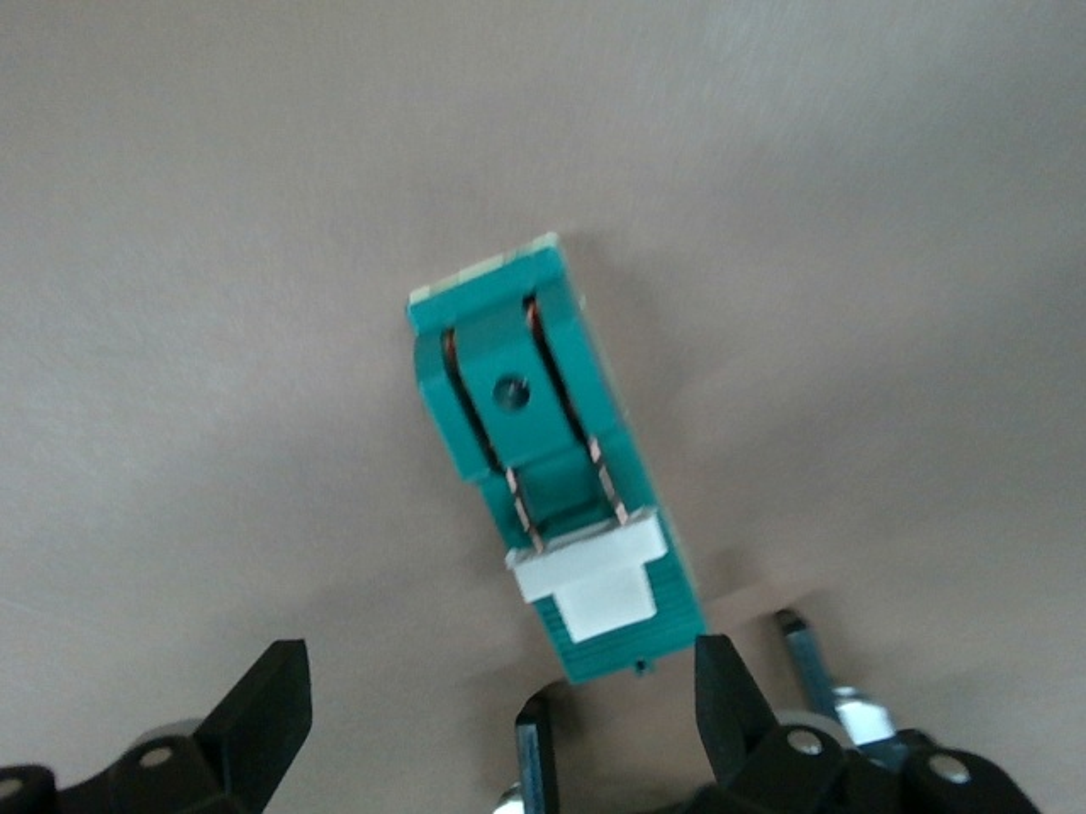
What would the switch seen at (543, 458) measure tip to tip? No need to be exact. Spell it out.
one hundred twenty millimetres

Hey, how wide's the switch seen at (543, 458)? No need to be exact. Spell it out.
forty-one millimetres

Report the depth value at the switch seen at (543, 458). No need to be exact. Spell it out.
one hundred fifty-eight millimetres

